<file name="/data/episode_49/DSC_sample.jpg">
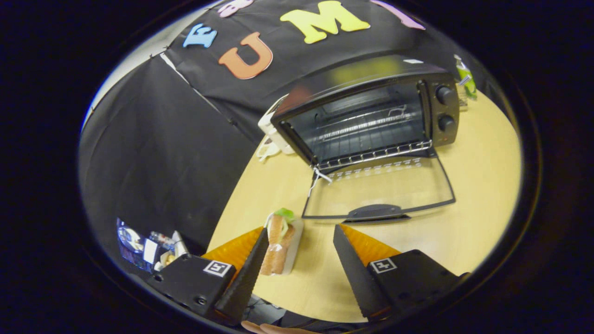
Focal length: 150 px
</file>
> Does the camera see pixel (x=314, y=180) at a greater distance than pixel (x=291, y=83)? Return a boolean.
False
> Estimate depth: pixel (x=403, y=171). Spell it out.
Two hundred forty-one millimetres
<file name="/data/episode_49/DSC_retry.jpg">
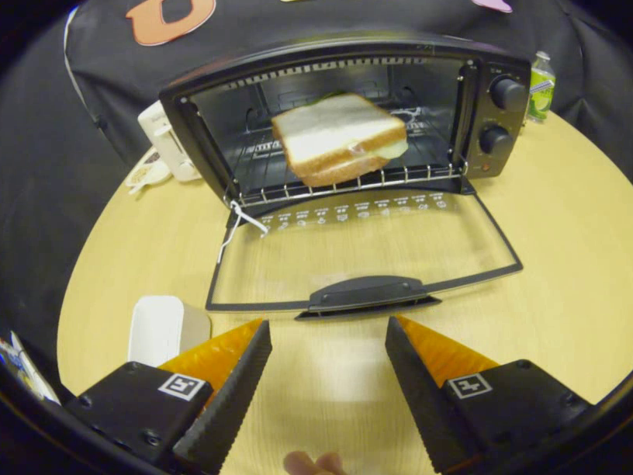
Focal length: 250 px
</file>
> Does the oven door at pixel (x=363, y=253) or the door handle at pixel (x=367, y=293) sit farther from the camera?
The oven door
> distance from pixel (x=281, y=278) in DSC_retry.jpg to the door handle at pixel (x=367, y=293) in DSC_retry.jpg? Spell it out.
Eighty-three millimetres
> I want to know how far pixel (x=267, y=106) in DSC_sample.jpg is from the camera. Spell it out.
Seven hundred thirty-six millimetres
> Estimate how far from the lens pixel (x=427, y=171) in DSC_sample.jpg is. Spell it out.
Two hundred nine millimetres
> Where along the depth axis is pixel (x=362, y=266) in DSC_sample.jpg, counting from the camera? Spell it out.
Seventy millimetres
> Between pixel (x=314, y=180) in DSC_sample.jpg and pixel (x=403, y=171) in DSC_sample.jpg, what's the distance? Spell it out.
One hundred ninety-two millimetres
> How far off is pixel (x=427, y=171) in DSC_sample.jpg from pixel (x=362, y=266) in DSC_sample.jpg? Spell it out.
Two hundred forty-nine millimetres
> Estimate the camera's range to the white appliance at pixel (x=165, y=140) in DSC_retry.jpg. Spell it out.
Two hundred eighty millimetres
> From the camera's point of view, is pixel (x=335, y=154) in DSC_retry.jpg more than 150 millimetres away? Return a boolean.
True
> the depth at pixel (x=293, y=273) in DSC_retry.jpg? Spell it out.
Two hundred thirty-three millimetres
